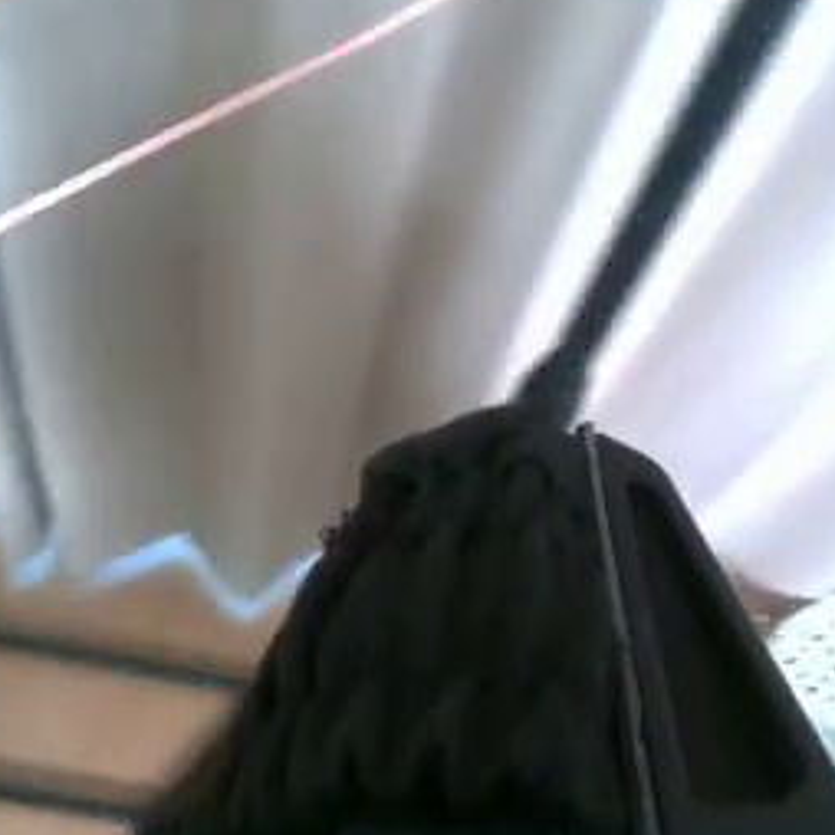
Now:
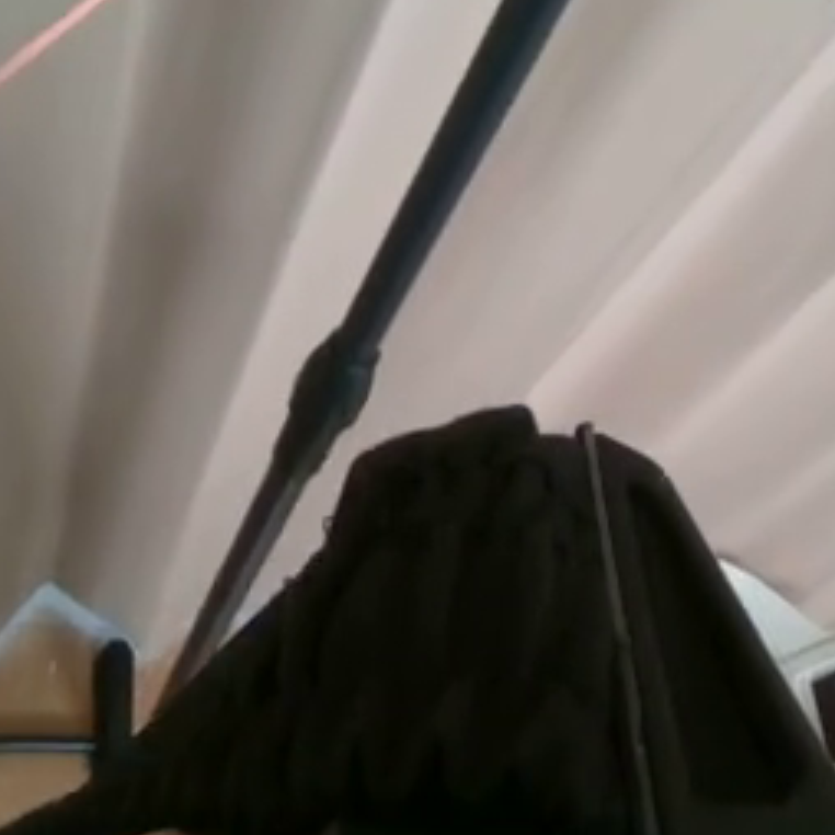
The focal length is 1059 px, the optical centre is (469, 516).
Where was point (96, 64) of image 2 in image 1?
[391, 81]
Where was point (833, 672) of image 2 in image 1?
out of view
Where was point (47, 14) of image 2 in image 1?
[348, 36]
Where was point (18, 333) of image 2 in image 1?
[305, 321]
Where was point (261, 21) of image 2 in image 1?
[539, 47]
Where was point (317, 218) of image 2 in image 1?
[575, 238]
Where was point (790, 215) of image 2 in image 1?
out of view
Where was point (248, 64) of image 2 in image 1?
[525, 87]
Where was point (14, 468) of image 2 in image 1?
[295, 442]
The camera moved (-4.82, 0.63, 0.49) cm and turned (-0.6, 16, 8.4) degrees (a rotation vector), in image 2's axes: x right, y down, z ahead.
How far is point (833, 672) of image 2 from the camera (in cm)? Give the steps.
Same point in image 1: out of view, so can't triangulate
Depth ≈ 128.3 cm
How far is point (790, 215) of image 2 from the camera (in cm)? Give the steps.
Same point in image 1: out of view, so can't triangulate
Depth ≈ 75.1 cm
